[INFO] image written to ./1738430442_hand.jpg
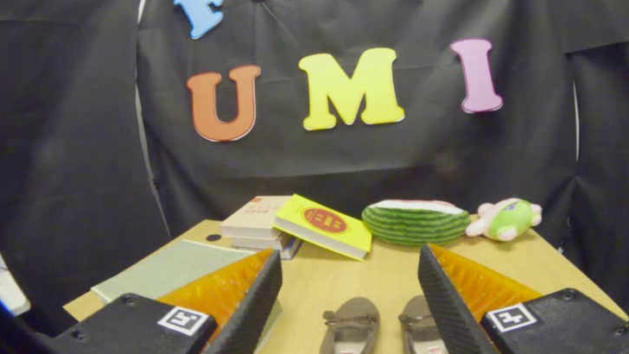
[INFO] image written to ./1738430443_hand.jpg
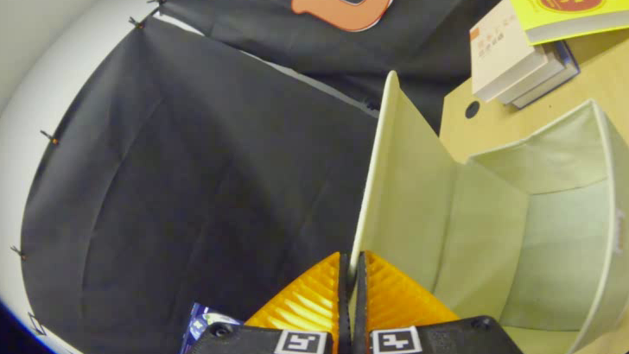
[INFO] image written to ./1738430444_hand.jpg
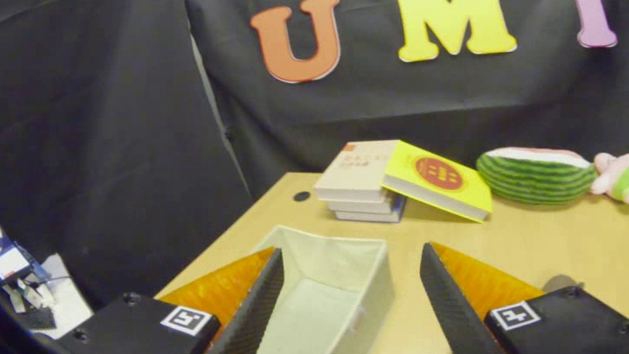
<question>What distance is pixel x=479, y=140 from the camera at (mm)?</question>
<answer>739</answer>
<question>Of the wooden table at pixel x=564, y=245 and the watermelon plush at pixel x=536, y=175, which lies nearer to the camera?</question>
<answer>wooden table</answer>
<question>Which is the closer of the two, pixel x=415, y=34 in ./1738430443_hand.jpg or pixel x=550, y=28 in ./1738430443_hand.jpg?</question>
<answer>pixel x=550, y=28 in ./1738430443_hand.jpg</answer>
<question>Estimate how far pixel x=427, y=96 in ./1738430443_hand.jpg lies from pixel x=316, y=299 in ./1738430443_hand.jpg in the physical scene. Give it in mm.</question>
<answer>962</answer>
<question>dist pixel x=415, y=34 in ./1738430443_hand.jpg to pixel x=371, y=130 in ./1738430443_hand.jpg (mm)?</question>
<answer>458</answer>
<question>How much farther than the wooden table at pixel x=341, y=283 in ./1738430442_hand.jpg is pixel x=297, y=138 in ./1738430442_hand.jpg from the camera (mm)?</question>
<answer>365</answer>
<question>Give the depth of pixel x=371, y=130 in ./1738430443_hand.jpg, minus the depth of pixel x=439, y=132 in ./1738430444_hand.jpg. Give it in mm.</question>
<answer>259</answer>
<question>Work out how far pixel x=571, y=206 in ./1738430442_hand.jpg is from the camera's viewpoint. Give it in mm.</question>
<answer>728</answer>
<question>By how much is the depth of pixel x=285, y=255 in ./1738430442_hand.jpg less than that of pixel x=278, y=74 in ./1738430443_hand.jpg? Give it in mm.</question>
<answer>232</answer>
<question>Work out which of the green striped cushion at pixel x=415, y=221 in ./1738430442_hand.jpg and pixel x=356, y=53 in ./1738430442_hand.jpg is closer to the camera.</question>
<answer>green striped cushion at pixel x=415, y=221 in ./1738430442_hand.jpg</answer>
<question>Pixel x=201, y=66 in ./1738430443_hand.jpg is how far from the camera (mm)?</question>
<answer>915</answer>
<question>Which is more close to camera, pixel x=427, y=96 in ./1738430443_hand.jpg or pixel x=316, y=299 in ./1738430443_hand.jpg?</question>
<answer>pixel x=316, y=299 in ./1738430443_hand.jpg</answer>
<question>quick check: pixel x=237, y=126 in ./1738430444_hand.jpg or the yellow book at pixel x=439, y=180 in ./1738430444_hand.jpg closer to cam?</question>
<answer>yellow book at pixel x=439, y=180 in ./1738430444_hand.jpg</answer>
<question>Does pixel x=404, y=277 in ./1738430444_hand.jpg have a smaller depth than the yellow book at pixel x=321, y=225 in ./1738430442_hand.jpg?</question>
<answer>Yes.</answer>
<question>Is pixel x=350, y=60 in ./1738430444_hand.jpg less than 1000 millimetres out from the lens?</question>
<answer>Yes.</answer>
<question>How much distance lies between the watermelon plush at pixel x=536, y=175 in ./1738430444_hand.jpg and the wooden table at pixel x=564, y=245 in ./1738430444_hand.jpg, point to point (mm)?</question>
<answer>195</answer>
